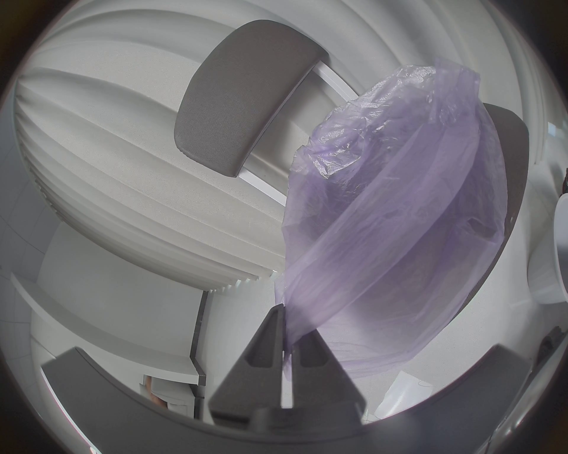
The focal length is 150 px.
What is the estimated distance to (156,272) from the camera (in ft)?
5.73

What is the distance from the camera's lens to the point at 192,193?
0.50 metres

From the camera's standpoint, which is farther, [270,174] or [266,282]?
[266,282]

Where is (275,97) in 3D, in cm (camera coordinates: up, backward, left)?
(28.5, -27.1, 1.9)

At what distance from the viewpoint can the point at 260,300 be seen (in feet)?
3.65

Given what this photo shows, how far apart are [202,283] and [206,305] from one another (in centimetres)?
65.0

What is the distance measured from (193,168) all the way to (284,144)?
260mm

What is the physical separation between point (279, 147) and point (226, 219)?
0.35 metres

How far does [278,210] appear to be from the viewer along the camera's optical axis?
48.7 cm

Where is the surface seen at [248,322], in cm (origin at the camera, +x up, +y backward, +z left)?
(-77.8, -111.1, 29.3)

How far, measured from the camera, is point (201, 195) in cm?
51.1

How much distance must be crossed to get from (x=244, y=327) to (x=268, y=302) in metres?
0.39

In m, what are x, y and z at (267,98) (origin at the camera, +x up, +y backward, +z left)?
(0.279, -0.269, 0.035)

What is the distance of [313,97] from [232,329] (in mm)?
1711

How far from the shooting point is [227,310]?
1.49 meters

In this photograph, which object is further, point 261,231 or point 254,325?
point 254,325

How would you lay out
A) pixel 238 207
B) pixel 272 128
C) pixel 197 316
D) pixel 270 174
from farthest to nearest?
1. pixel 197 316
2. pixel 238 207
3. pixel 270 174
4. pixel 272 128

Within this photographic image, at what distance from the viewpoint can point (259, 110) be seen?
0.910ft

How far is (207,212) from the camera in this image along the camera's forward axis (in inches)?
21.78

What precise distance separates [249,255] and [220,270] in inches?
20.44

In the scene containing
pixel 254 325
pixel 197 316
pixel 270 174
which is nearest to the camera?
pixel 270 174

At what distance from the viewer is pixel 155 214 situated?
1.879ft

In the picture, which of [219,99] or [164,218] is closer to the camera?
[219,99]
